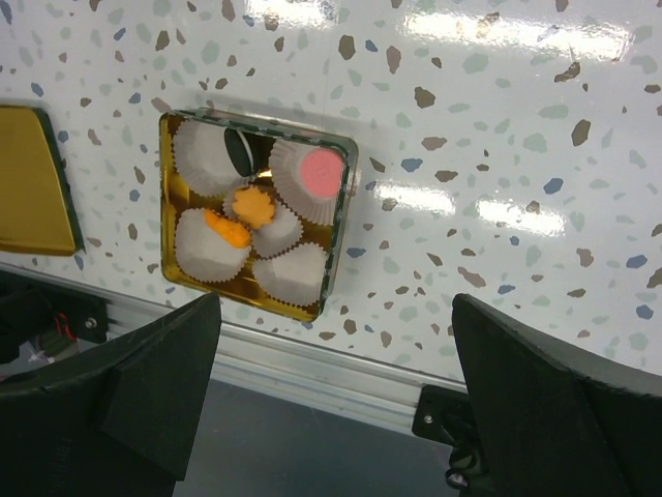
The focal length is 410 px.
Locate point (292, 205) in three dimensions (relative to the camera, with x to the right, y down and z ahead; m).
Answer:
(-0.043, -0.045, 0.374)

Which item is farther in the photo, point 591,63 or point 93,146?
point 93,146

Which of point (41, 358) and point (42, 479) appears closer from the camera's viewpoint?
point (42, 479)

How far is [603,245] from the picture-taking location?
1.154ft

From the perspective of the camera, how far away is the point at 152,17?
0.371 m

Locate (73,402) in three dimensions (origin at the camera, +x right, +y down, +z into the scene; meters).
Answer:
(-0.044, 0.024, 0.066)

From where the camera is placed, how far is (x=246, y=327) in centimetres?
48.4

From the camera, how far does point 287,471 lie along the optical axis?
0.552m

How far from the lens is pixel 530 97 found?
323mm

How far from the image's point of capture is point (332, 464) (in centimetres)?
52.6

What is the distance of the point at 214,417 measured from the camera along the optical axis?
550 millimetres

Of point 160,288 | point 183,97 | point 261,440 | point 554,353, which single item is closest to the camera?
point 554,353

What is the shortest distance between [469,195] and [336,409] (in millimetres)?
298

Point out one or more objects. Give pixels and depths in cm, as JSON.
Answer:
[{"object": "gold lid", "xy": [31, 176], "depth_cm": 47.1}, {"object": "tin", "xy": [331, 264], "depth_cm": 37.2}]

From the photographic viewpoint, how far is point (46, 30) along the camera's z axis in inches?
15.82

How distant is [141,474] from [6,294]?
0.604m

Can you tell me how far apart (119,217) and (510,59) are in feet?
1.416

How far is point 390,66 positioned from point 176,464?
326 mm
